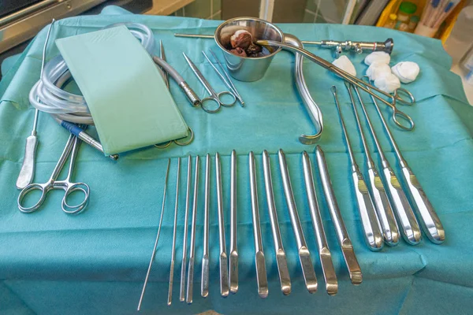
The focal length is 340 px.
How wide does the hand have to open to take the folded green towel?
Looks like 11.7 cm.
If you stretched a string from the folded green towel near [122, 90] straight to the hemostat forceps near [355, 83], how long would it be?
Roughly 36.8 cm.
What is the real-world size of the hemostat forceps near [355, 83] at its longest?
around 28.3 cm
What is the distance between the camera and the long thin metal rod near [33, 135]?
46.0 cm, roughly.
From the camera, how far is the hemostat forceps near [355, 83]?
Maybe 55.6 cm.
